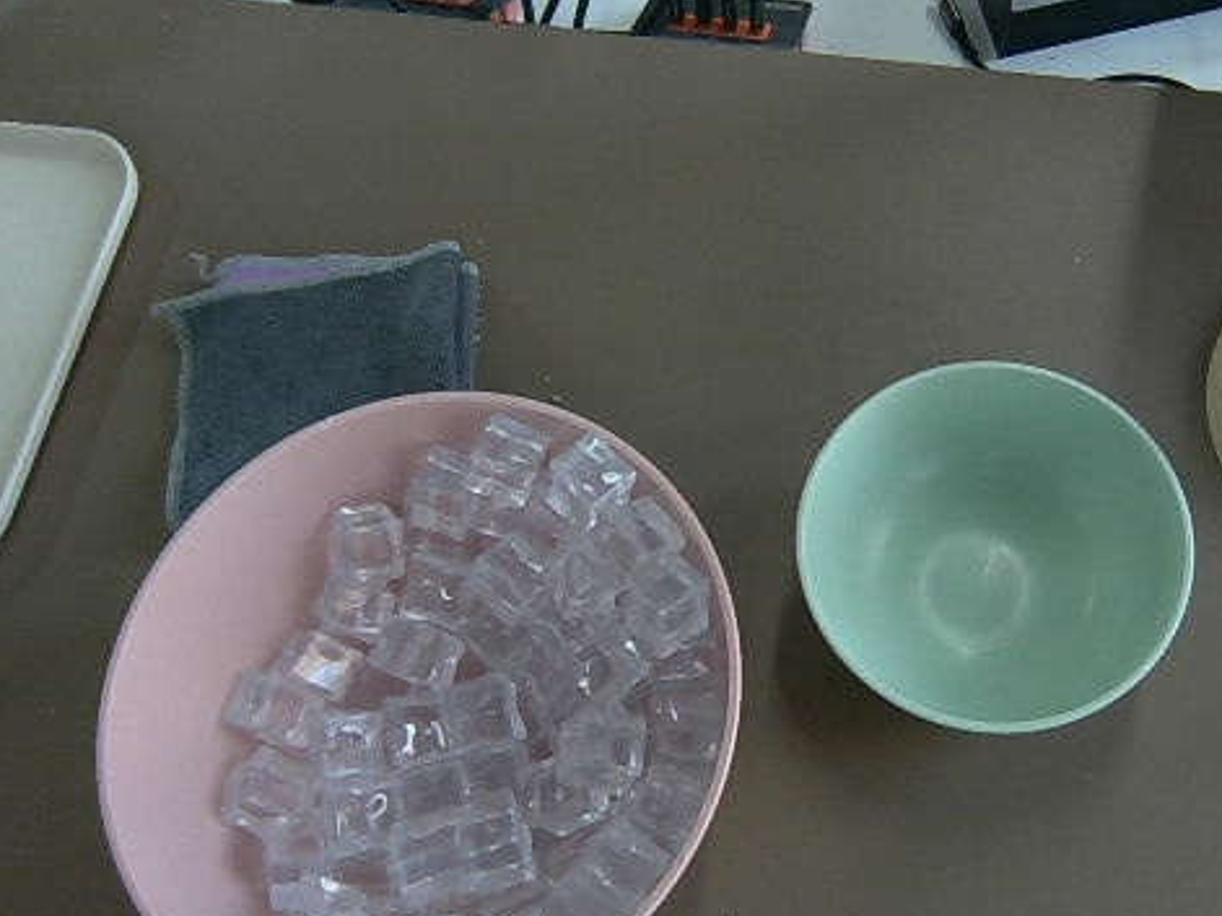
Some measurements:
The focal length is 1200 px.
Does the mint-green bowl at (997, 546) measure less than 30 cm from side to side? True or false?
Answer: true
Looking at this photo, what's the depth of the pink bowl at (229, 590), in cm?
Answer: I'd say 40.9 cm.
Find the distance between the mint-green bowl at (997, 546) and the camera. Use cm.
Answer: The depth is 45.6 cm.
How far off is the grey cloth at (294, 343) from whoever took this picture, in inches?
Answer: Close to 20.2 in.
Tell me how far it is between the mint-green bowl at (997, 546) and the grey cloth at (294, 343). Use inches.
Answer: Around 12.1 in.
